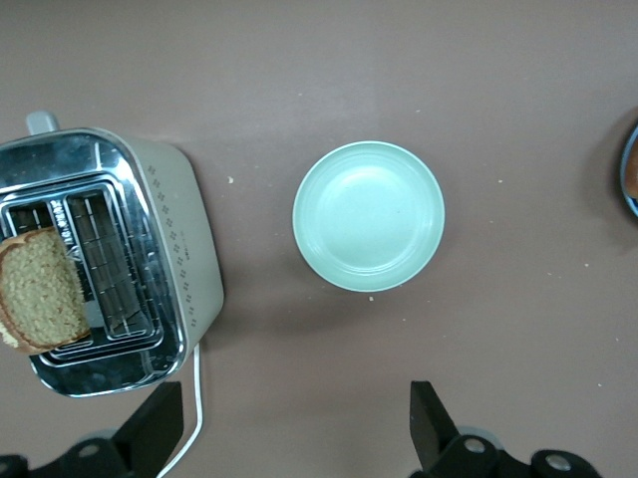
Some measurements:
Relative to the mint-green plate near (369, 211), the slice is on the left in the image.
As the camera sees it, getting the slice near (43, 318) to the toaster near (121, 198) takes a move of 0.066 m to the right, 0.105 m up and 0.005 m forward.
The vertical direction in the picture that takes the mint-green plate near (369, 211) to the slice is down.
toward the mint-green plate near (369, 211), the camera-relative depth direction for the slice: farther
